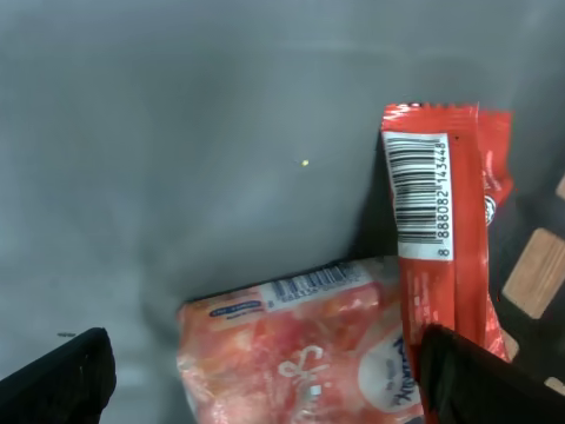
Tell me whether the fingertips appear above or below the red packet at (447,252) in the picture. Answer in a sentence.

The fingertips appear below the red packet at (447,252) in the picture.

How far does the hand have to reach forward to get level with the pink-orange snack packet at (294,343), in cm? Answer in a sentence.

The forward distance from the fingertips along the approach axis to the pink-orange snack packet at (294,343) is 0.8 centimetres.

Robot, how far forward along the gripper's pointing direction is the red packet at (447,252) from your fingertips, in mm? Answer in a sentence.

Along the tool axis, the red packet at (447,252) sits beyond the tool tip by 9 millimetres.

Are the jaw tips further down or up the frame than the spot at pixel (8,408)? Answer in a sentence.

In the frame, the jaw tips appear further up.

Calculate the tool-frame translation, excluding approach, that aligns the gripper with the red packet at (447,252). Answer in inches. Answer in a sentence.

The in-plane displacement from the gripper axis to the red packet at (447,252) amounts to 1.7 inches to the right and 0.9 inches up.

